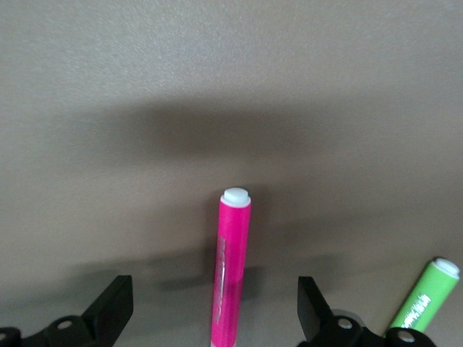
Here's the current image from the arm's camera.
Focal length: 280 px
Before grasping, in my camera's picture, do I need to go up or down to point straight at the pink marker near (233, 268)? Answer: up
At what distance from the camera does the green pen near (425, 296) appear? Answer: 17.5 centimeters
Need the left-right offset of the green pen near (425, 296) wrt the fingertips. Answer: 13.2 centimeters right
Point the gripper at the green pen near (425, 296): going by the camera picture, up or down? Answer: down
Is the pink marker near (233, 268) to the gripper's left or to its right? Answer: right
